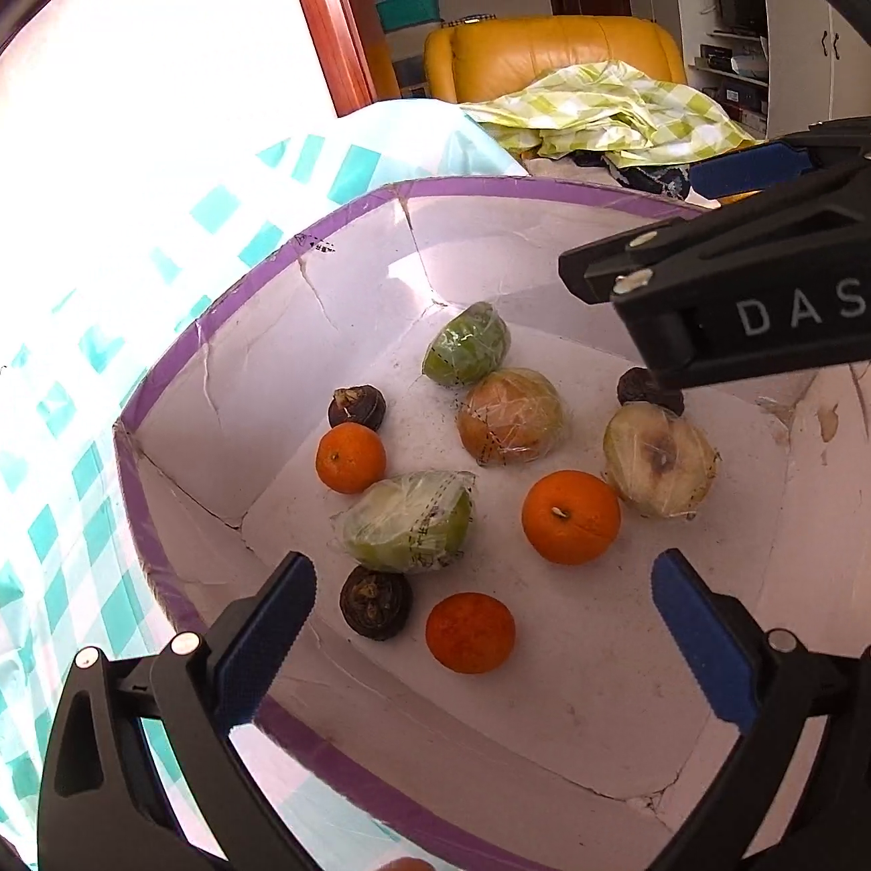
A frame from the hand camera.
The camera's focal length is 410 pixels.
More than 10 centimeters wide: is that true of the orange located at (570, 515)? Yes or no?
No
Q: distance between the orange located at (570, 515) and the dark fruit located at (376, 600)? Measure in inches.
I'd say 3.8 inches.
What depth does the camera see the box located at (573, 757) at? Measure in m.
I'd estimate 0.139 meters.
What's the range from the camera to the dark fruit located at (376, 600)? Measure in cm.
Roughly 17.5 centimeters from the viewpoint.
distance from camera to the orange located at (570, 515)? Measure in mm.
Somewhere near 174 millimeters.
